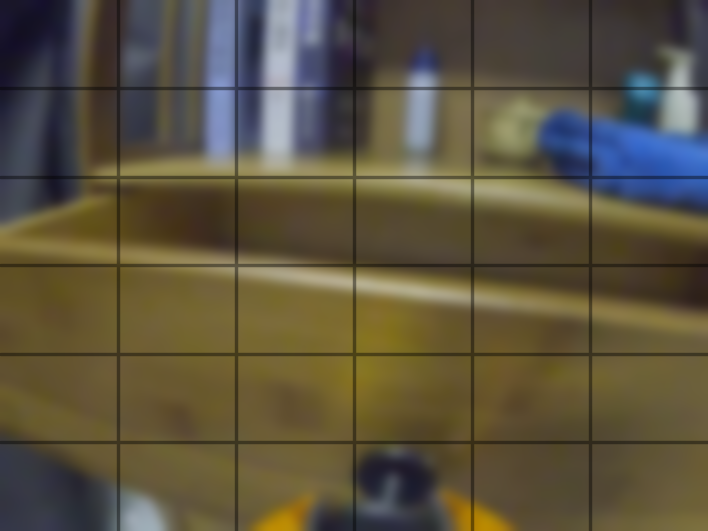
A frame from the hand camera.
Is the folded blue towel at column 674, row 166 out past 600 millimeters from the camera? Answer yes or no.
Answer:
No
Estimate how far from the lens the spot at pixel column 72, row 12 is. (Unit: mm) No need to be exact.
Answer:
558 millimeters
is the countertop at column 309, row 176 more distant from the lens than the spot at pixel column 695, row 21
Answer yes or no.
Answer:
No
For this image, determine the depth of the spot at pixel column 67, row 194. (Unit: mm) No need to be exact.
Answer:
640 millimeters
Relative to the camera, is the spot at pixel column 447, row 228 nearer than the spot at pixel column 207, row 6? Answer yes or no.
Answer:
Yes
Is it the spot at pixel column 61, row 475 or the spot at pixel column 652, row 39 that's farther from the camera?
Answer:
The spot at pixel column 61, row 475
